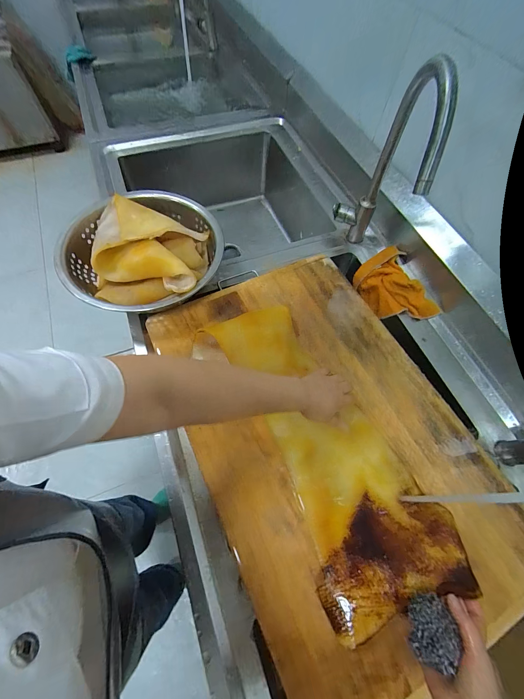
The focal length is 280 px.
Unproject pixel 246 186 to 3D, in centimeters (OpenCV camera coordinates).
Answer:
(-6.2, -63.7, 108.4)

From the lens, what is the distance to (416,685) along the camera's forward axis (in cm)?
34.8

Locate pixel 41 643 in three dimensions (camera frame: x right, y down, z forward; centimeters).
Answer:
(-12.1, 16.1, 15.1)

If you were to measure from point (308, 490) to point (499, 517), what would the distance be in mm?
300

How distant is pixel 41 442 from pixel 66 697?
0.459 ft

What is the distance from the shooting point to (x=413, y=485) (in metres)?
0.447

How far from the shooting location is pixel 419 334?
0.608m

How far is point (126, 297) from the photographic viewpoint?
57.2 centimetres

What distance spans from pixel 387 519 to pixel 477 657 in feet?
0.475

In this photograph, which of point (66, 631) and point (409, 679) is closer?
point (66, 631)

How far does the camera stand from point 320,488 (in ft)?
1.446

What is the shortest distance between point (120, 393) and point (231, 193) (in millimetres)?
1079

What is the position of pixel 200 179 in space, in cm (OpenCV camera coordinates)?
(-22.9, -63.7, 103.5)

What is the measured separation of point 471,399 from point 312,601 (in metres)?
0.458

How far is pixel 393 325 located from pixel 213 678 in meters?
0.669

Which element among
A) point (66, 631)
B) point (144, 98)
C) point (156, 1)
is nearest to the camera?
point (66, 631)

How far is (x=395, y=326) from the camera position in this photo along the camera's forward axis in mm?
635

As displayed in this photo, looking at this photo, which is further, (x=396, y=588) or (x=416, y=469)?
(x=416, y=469)

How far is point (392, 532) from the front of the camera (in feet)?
1.292

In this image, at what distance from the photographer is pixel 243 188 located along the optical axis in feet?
3.572

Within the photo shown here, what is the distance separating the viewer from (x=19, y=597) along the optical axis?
15.9 cm

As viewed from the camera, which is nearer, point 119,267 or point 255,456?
point 255,456

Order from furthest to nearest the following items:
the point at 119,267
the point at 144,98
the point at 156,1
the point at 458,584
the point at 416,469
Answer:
the point at 156,1
the point at 144,98
the point at 119,267
the point at 416,469
the point at 458,584
